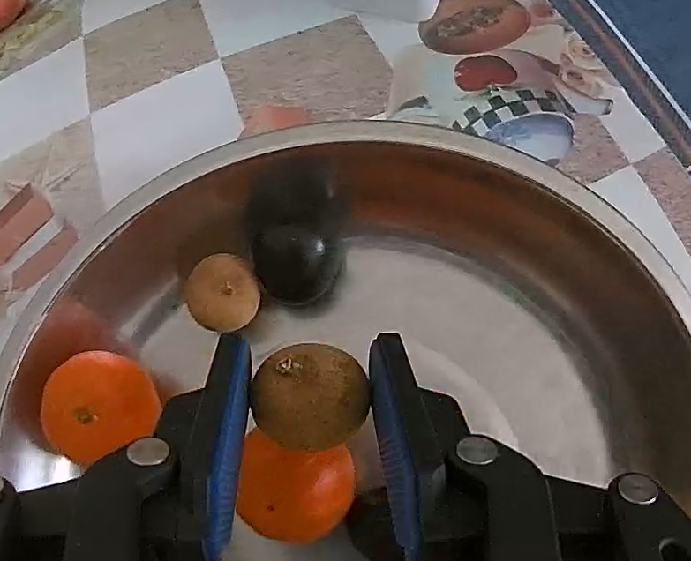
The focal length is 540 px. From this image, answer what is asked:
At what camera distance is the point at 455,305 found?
0.576 feet

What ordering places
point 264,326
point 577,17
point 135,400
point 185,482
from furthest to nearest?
point 577,17 → point 264,326 → point 135,400 → point 185,482

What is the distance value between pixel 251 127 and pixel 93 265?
8.6cm

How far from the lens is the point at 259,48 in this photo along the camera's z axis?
22.4 centimetres

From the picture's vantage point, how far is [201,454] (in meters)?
0.081

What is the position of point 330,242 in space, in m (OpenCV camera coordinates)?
(-0.005, -0.012, 0.172)

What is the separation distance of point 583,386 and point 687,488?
0.049 meters

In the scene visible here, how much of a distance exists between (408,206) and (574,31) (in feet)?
0.402

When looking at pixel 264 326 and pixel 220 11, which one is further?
pixel 220 11

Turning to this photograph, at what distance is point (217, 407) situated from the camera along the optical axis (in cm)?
9.3

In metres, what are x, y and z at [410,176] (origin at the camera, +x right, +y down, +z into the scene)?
(0.021, -0.033, 0.170)

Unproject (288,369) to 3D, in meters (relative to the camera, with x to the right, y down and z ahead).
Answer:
(-0.012, 0.019, 0.115)

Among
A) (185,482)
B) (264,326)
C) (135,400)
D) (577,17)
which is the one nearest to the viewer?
(185,482)

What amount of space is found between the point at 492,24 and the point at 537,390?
157 mm

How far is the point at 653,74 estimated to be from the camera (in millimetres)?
196

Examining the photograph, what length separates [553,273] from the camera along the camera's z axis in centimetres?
16.4

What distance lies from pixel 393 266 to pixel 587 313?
0.218 feet

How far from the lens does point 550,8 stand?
21.4 cm

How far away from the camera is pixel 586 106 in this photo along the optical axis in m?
0.195

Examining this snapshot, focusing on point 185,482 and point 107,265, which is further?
point 107,265

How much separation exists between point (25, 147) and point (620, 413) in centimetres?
27.3

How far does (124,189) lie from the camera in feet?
0.679

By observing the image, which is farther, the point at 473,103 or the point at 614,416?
the point at 473,103
